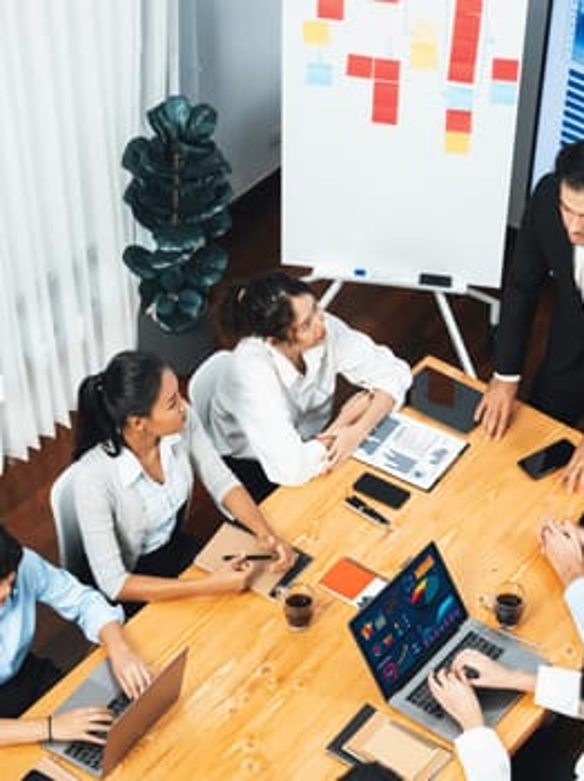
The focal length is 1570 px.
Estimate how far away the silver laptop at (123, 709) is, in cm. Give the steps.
Edge pixels: (186, 650), (77, 766)
True span across the view ≈ 36.7 cm
Span in the image = √((186 - 77)² + (766 - 650)²) = 159 px
Distance = focal length × true span / span in the image = 1570 × 36.7 / 159 = 362.4 cm
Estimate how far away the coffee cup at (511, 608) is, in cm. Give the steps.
Edge pixels: (509, 580), (509, 629)
True span across the view ≈ 12.3 cm
Span in the image = 629 - 580 = 49 px
Distance = focal length × true span / span in the image = 1570 × 12.3 / 49 = 394.1 cm
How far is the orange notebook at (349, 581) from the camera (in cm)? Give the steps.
Edge pixels: (328, 568), (375, 595)
True span across the view ≈ 14.1 cm
Span in the image = √((375 - 328)² + (595 - 568)²) = 54 px
Distance = focal length × true span / span in the image = 1570 × 14.1 / 54 = 409.9 cm
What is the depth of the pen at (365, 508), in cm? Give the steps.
Edge pixels: (346, 496), (388, 525)
True span across the view ≈ 13.8 cm
Span in the image = √((388 - 346)² + (525 - 496)²) = 51 px
Distance = focal length × true span / span in the image = 1570 × 13.8 / 51 = 424.8 cm
